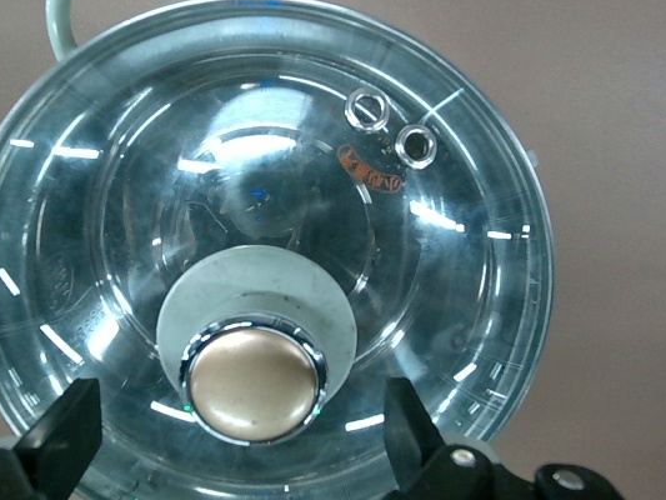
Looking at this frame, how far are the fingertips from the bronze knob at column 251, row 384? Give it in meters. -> 0.023 meters
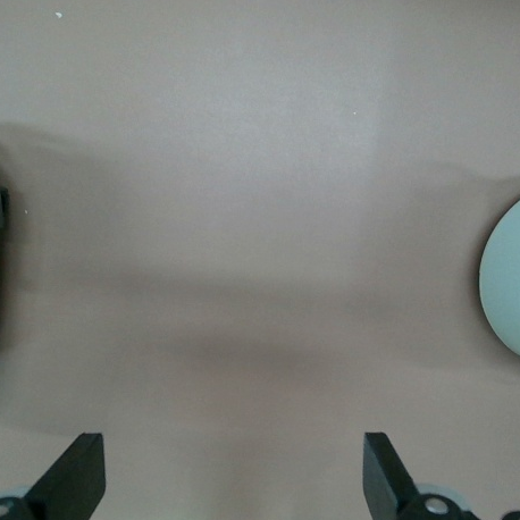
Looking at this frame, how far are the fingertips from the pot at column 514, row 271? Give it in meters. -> 0.433 meters
